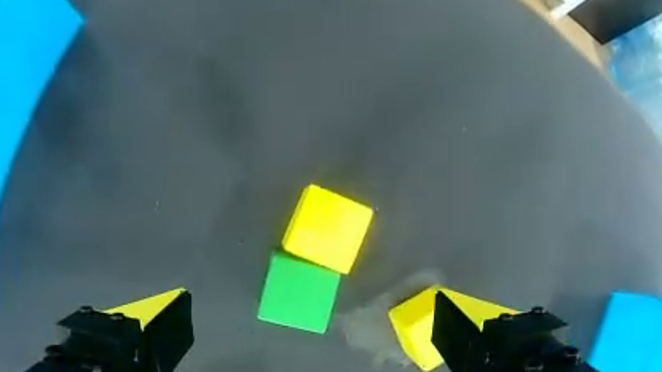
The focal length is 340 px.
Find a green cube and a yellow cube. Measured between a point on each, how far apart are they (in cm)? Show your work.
Green cube: pixel (299, 299), depth ~ 13.3 cm
Yellow cube: pixel (331, 224), depth ~ 13.7 cm
Difference in the image plane ~ 3.4 cm
Depth difference = 13.7 - 13.3 = 0.4 cm
Straight-line distance = sqrt(difference in the image plane**2 + depth difference**2) = sqrt(3.4**2 + 0.4**2) = 3.4 cm
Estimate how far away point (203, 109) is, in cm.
16.3
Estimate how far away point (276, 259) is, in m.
0.134
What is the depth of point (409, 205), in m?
0.172
